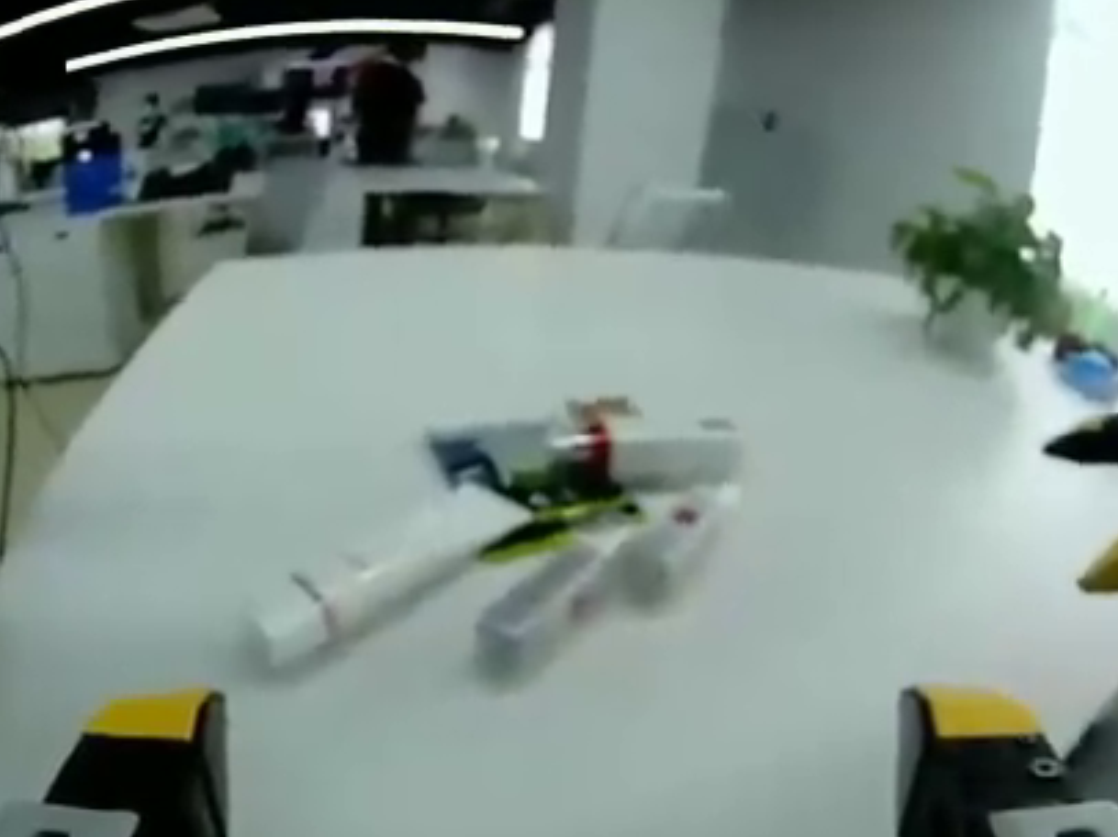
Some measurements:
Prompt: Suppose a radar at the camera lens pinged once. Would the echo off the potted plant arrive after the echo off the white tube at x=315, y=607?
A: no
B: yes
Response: B

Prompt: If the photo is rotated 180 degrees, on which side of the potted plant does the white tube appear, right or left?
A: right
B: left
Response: A

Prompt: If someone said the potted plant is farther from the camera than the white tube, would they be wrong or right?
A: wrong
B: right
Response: B

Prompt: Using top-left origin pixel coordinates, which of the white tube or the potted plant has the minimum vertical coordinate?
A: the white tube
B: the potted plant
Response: B

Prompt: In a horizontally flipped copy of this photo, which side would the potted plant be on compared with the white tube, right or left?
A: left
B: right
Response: A

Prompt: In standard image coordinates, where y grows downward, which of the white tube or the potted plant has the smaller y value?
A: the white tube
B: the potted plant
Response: B

